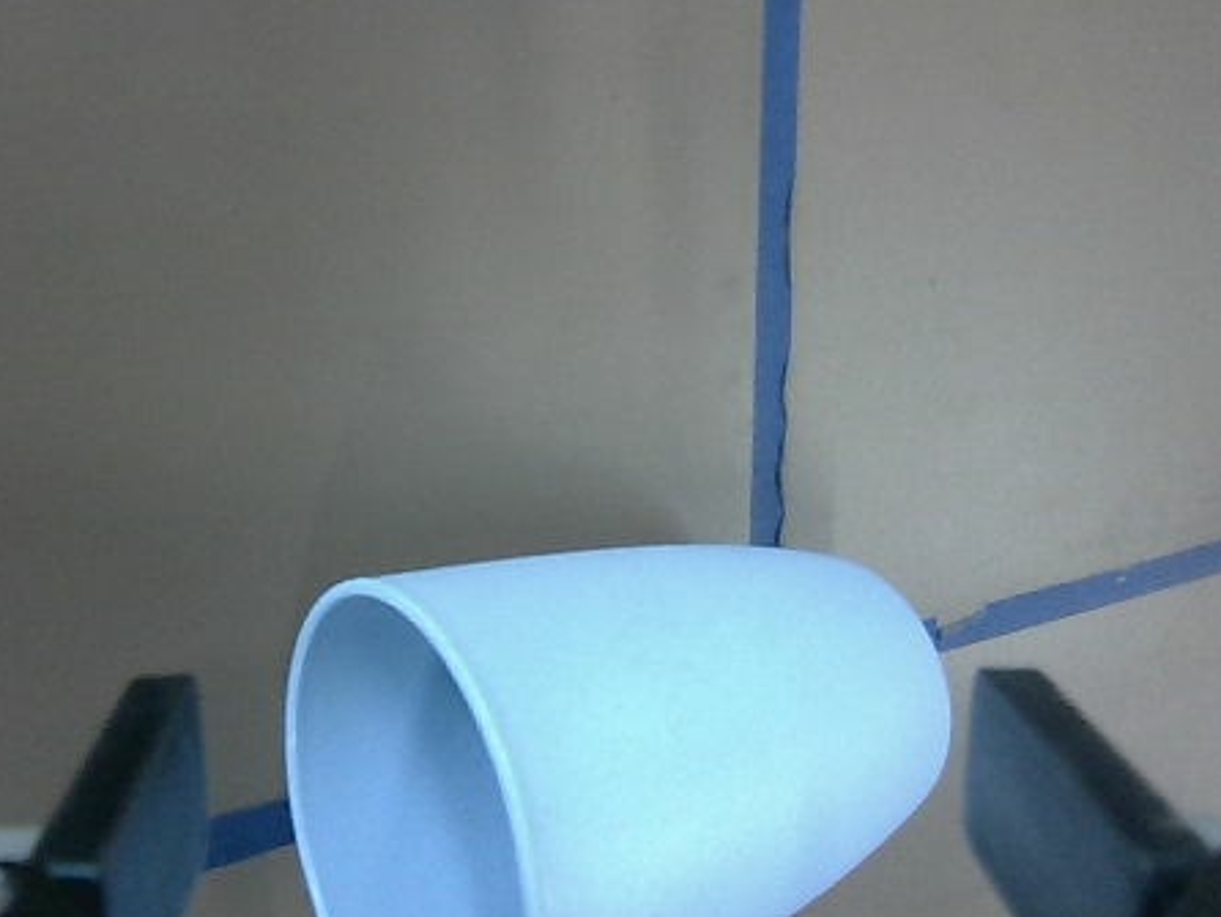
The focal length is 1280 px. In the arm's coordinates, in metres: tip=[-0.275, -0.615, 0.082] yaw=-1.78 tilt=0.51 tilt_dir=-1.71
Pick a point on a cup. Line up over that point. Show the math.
Cup: pixel (581, 770)
Where the gripper would land: (485, 644)
Offset right in the picture ~ 0.008 m
Offset up in the picture ~ -0.016 m
Picture right, in the arm's axes = (cos(yaw), sin(yaw)) = (cos(-1.78), sin(-1.78)) = (-0.208, -0.978)
Picture up, in the arm's axes = (-sin(yaw), cos(yaw)) = (0.978, -0.208)
Move = offset right * picture right + offset up * picture up = 0.008 * (-0.208, -0.978) + (-0.016) * (0.978, -0.208) = (-0.017, -0.004) m
New position = tip + move = (-0.275, -0.615) + (-0.017, -0.004) = (-0.292, -0.619) m
Length of the move = sqrt((-0.017)**2 + (-0.004)**2) = 0.017 m
Lined up before moving (within 0.02 m)? 0.017 < 0.02, so yes
